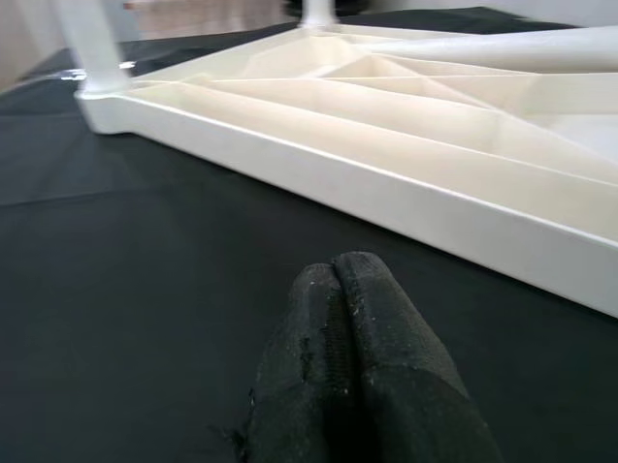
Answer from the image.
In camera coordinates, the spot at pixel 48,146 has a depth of 33 centimeters.
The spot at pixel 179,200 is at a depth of 25 centimeters.
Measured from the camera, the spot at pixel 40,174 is 29 centimeters away.
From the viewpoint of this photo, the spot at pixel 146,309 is 19 centimeters away.
